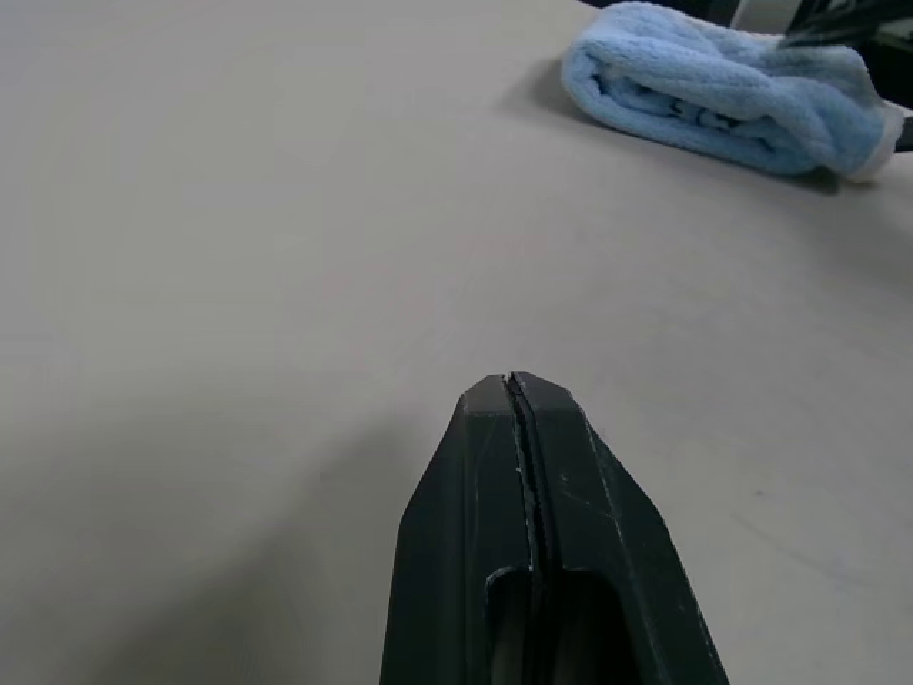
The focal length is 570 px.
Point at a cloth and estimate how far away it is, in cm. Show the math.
Pixel: (676, 79)
Opposite edges: (566, 56), (900, 130)
Size in pixels = sqrt((900 - 566)^2 + (130 - 56)^2) = 342 px
Real size ≈ 17.8 cm
Distance from the camera = focal length * real size / size in pixels = 570 * 17.8 / 342 = 29.7 cm
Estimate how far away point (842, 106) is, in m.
0.286
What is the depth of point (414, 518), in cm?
6.4
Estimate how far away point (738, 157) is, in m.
0.323
